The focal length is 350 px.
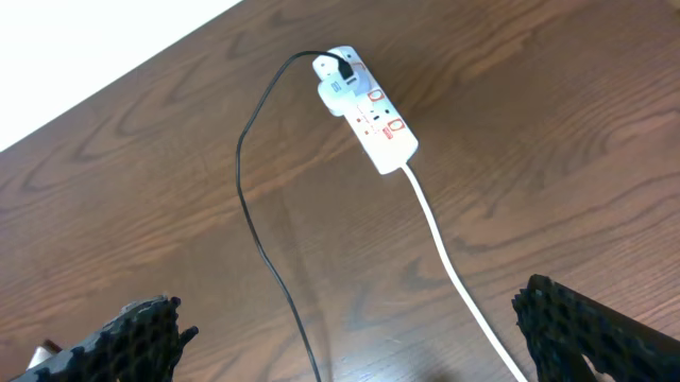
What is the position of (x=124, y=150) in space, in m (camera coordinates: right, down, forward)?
(-0.363, -0.067, 0.587)

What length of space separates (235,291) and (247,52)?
388mm

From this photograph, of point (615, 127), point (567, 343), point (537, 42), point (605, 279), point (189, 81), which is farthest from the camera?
point (189, 81)

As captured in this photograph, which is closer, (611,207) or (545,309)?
(545,309)

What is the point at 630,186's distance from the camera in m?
0.413

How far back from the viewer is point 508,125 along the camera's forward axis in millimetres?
461

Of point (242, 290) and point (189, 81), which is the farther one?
point (189, 81)

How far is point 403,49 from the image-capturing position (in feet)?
1.715

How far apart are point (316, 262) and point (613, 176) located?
0.390 metres

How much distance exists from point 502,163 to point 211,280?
0.433m

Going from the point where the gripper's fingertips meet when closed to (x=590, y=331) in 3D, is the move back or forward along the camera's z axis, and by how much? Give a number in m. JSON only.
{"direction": "back", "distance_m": 0.029}

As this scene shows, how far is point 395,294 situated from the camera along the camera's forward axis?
0.441 meters

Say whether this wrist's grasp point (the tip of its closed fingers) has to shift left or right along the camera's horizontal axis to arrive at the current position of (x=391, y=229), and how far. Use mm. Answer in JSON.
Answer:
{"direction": "right", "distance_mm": 73}

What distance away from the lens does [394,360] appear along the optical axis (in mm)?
423

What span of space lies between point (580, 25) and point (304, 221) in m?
0.471

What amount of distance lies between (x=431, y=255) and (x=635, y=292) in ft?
0.743

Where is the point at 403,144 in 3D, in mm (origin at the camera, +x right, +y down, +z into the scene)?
(89, -59, 461)

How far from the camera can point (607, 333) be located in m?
0.063

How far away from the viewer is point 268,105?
548mm

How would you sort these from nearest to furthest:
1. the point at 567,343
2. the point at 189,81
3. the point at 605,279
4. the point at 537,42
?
the point at 567,343
the point at 605,279
the point at 537,42
the point at 189,81

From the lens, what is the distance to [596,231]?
41.0cm

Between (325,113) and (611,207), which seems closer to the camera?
(611,207)

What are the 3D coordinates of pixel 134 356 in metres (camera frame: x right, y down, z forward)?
(-0.044, 0.037, 0.075)

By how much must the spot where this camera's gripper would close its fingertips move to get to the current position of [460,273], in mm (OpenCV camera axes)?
(155, 70, 336)

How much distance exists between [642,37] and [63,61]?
0.861 m

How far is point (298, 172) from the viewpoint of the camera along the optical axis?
1.669ft

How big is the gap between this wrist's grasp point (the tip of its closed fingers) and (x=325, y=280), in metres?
0.379
